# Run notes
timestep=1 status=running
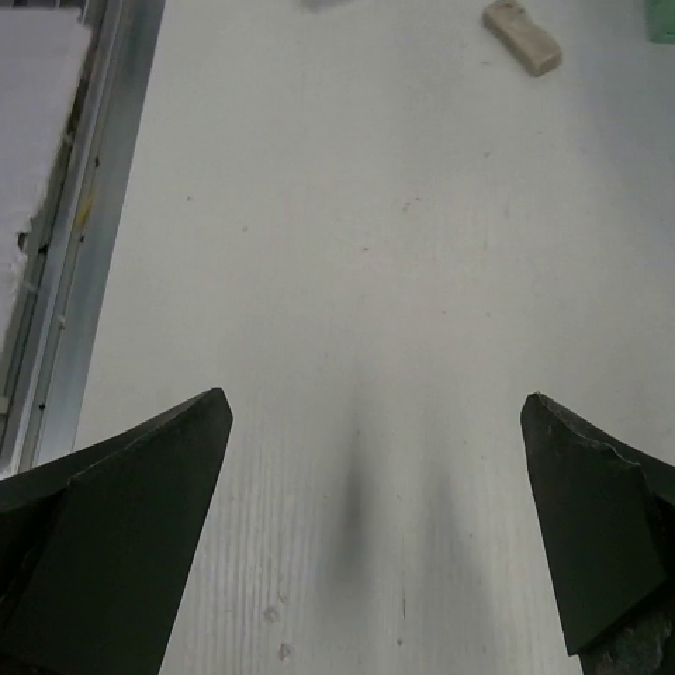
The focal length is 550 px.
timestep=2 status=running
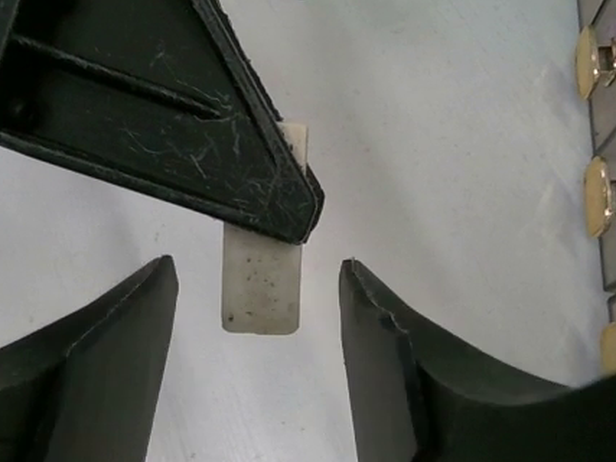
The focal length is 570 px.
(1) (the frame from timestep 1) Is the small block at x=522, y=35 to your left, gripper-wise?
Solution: no
